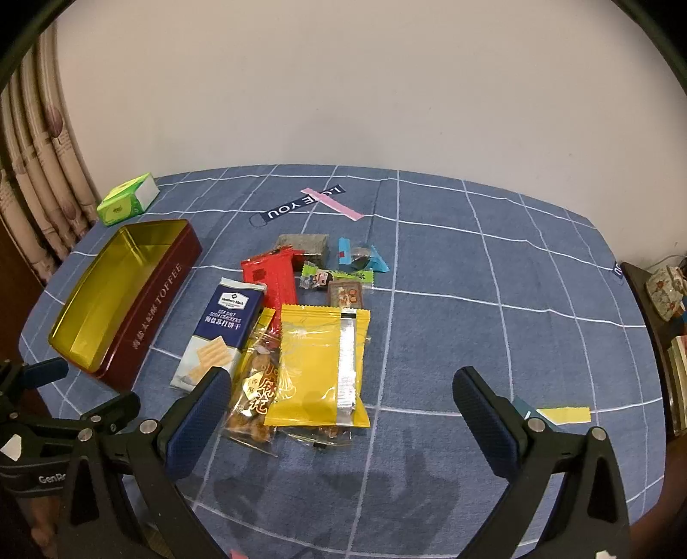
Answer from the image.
Query: Determine whether the surface at 235,167 or the surface at 298,412 is closer to the camera. Tell me briefly.
Result: Pretty sure it's the surface at 298,412.
Query: The surface at 203,461 is less than 40 cm from camera, true? Return a boolean.
Result: true
Query: Looking at this photo, would you say the surface at 222,96 is nearer to the camera than the surface at 351,513? Return a boolean.
Result: false
Query: If I'm looking through this camera, how far away is the surface at 472,113? No need to be exact. Tell me briefly.
Result: It's about 34 cm away.
Query: what depth is the surface at 371,368 at
No need to be exact. Tell me briefly.
Result: It's roughly 22 cm from the lens.
